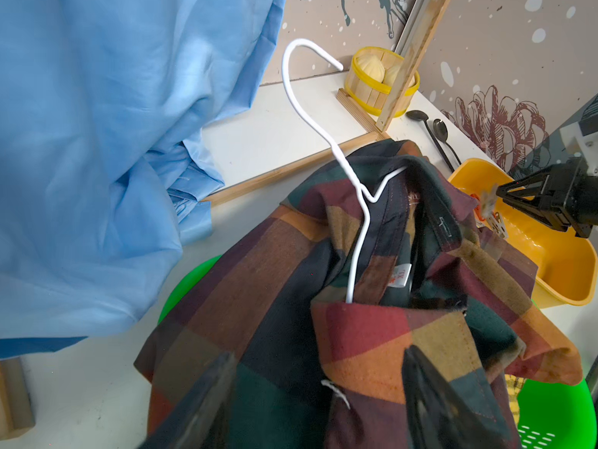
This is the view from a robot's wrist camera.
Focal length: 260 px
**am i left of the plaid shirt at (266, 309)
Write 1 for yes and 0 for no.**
0

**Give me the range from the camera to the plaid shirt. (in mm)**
176 mm

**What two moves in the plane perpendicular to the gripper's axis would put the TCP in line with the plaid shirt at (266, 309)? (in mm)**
left by 33 mm, down by 46 mm

